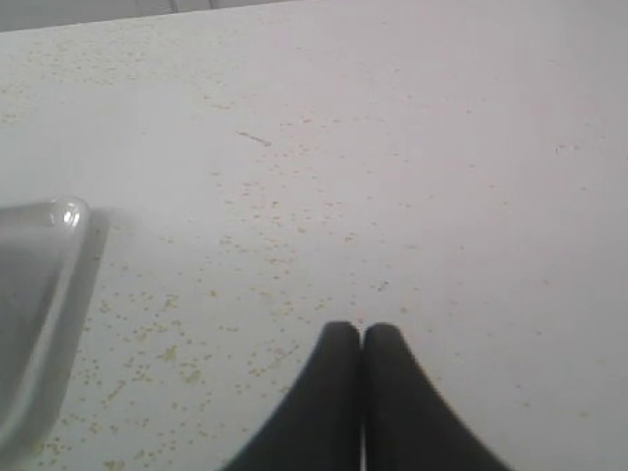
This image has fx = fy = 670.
depth reading for the point at (376, 118) = 492 millimetres
proximity winner the tray near (41, 291) vs the point at (473, 73) = the tray near (41, 291)
more remote of the point at (366, 66) and the point at (580, 130) = the point at (366, 66)
